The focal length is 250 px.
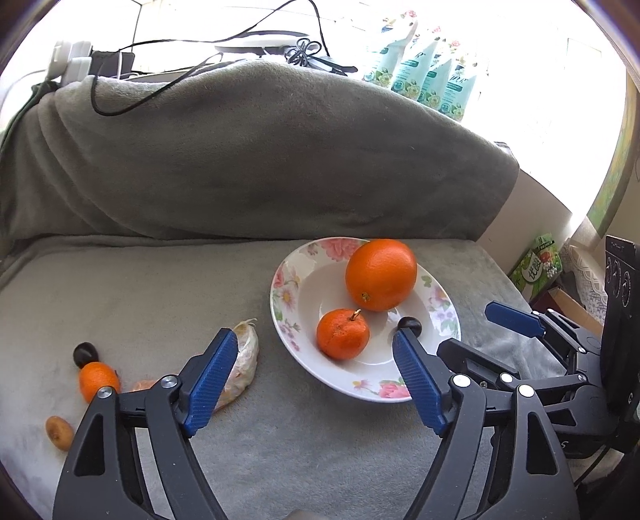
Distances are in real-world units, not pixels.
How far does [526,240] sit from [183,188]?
0.809 m

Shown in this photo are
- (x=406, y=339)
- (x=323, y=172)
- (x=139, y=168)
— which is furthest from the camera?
(x=323, y=172)

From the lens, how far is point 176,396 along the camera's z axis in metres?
0.065

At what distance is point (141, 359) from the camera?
0.149m

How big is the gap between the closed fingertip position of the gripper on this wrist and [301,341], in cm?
4.9

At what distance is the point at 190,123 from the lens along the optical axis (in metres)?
0.160

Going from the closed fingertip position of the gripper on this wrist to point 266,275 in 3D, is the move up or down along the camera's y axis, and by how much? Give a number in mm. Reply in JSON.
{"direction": "up", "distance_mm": 26}

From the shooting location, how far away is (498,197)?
1.110ft

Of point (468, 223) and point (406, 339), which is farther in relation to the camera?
point (468, 223)

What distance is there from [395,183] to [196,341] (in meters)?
0.277

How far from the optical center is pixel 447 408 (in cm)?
6.2

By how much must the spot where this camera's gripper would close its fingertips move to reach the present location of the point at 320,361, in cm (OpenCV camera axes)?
(0.4, 3.2, 3.5)

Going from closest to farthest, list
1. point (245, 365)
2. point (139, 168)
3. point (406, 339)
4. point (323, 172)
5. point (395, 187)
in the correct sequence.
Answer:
1. point (406, 339)
2. point (245, 365)
3. point (139, 168)
4. point (323, 172)
5. point (395, 187)

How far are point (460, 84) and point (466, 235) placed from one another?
33.2 cm

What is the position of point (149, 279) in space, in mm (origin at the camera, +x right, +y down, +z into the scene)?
(-165, 13, 205)

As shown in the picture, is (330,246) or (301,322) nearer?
(301,322)

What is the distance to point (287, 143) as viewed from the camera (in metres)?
0.203

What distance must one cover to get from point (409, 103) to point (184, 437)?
1.040 ft

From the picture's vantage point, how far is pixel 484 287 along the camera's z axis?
0.311 meters

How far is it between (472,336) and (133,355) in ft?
1.116

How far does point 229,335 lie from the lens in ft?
0.346

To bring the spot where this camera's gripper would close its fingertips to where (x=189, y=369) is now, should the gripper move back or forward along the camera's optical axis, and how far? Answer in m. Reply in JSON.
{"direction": "back", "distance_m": 0.052}

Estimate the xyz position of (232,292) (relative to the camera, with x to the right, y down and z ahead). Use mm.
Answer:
(-78, 24, 221)

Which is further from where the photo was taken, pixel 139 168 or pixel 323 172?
pixel 323 172

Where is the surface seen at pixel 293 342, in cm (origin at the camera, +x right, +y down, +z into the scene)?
(-1.5, 5.3, 16.5)

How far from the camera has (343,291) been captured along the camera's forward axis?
241 millimetres

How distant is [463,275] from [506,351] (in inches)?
5.32
